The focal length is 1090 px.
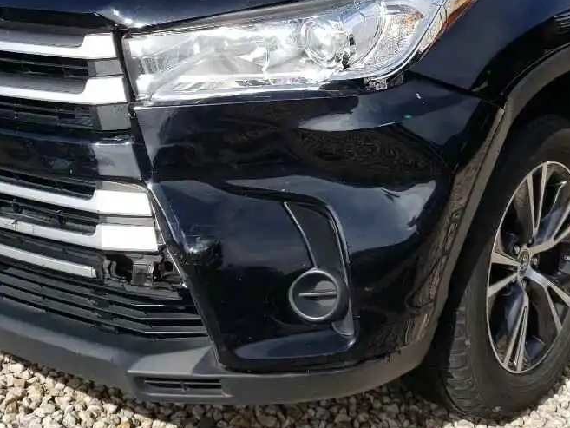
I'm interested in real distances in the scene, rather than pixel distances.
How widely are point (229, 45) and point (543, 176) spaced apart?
973 mm

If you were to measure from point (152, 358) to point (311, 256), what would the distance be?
412 mm

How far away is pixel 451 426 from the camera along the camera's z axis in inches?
119

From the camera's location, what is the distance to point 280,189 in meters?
2.27

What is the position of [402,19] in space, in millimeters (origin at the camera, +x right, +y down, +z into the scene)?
(256, -423, 2354)

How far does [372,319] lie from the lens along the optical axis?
235cm

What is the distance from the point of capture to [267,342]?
2.36m

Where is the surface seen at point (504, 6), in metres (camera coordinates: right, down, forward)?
(0.52, -0.49, 2.53)

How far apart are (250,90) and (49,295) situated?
2.27 feet

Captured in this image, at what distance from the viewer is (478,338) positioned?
268cm

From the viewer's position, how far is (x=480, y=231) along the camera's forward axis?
256 cm

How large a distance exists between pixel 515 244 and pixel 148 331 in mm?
971

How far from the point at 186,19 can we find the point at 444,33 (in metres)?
0.57

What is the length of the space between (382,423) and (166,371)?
0.88 metres

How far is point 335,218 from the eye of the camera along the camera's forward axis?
2279mm

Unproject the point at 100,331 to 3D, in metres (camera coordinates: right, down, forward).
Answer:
(-0.40, 0.25, 2.46)

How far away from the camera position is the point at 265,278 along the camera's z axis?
2298 millimetres

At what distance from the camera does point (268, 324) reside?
235cm
